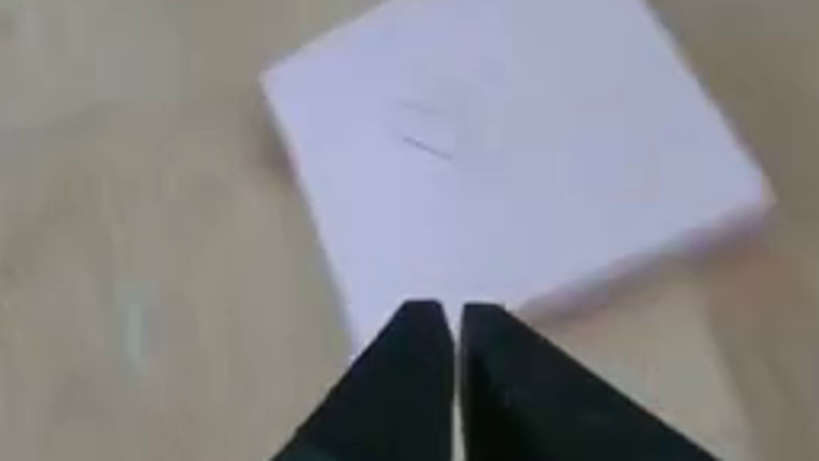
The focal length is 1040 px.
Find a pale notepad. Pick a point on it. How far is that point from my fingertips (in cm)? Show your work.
Where the fingertips would meet: pixel (455, 353), depth: about 11.0 cm
Pale notepad: pixel (519, 152), depth: about 18.9 cm
Ahead = object depth - fingertip depth = 18.9 - 11.0 = 7.9 cm
Right of the fingertips: about 1.9 cm
Down from the fingertips: about -2.3 cm
Distance = sqrt(ahead^2 + right^2 + down^2) = sqrt(7.9^2 + 1.9^2 + (-2.3)^2) = 8.4 cm
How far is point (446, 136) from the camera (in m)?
0.197
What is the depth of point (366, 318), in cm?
18.8
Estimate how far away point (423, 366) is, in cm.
8.9
